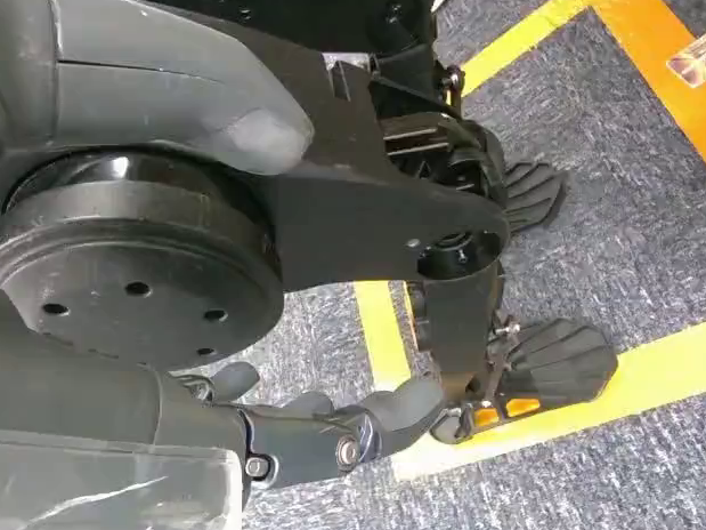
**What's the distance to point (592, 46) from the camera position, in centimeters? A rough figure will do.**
~72 centimetres

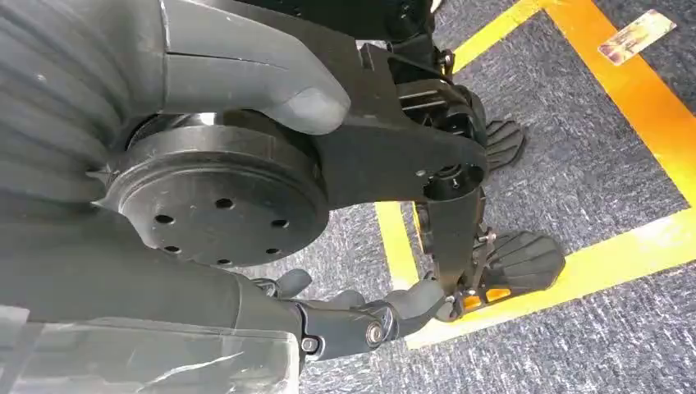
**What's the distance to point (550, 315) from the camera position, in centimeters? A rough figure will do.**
~54 centimetres

